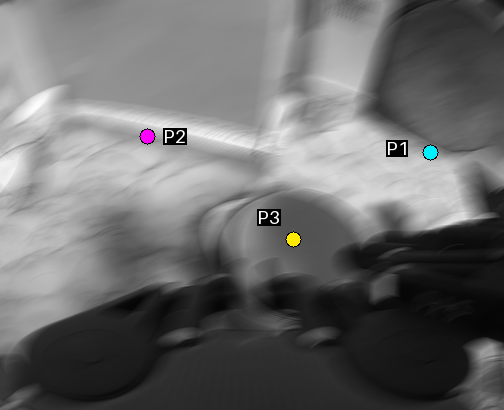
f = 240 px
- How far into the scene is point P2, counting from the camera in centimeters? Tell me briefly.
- Close to 33 cm.
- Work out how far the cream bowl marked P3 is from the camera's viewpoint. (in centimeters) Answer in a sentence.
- Its depth is about 19 cm.
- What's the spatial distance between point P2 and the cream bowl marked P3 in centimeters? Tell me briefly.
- Somewhere around 28 cm.
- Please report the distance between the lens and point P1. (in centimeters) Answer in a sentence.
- It's 43 cm away.
